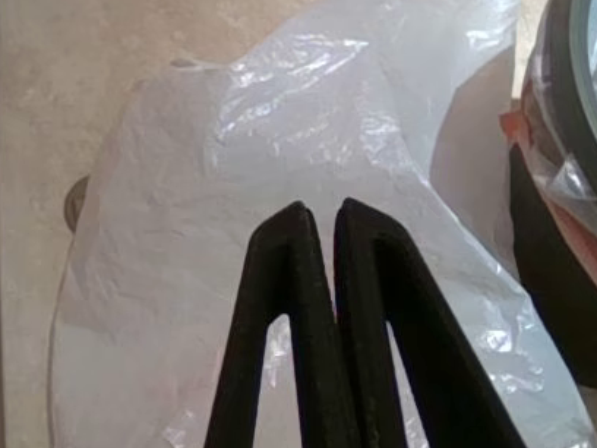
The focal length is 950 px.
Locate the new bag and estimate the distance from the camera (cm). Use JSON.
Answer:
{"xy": [211, 221], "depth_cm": 54.4}

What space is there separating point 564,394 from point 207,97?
0.847 ft

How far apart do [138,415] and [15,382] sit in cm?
13.1

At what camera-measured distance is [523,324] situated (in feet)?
1.73

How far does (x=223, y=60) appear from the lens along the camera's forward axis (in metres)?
0.78

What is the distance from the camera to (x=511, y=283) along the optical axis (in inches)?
20.31

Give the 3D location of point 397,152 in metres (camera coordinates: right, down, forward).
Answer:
(0.049, -0.036, 0.508)

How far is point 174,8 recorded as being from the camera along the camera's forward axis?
79.6 centimetres

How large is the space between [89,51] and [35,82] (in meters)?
0.05

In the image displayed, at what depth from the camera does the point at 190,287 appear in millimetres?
564

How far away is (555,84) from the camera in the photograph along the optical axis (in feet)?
1.50

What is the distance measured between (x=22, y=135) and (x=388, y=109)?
1.043 ft

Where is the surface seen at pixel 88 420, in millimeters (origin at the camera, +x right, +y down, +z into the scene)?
(-130, 120, 570)

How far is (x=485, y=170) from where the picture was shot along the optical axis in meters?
0.74

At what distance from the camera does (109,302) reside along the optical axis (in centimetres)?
58.9
